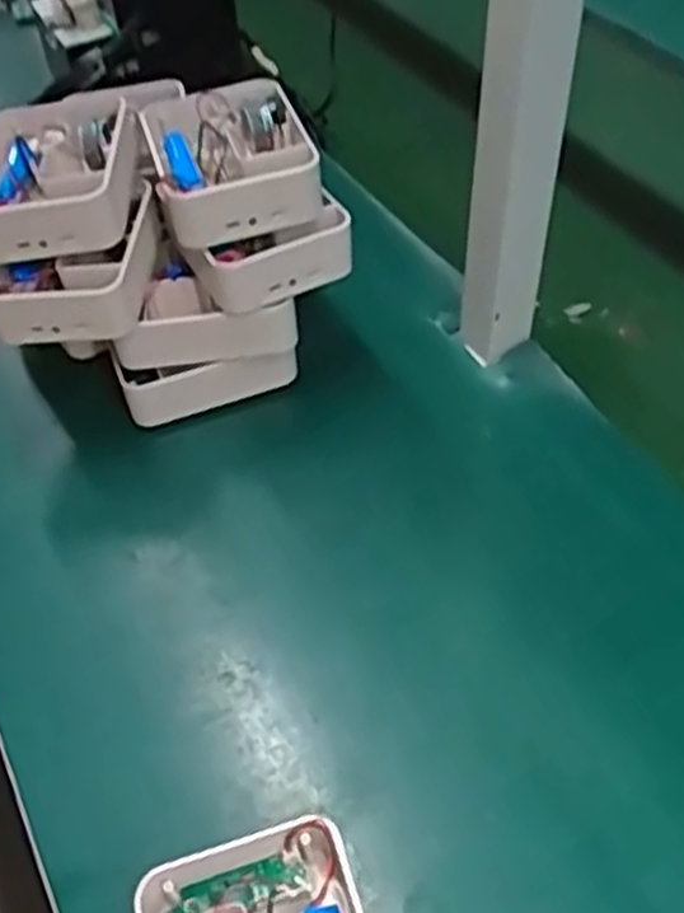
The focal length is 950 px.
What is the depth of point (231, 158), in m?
0.615
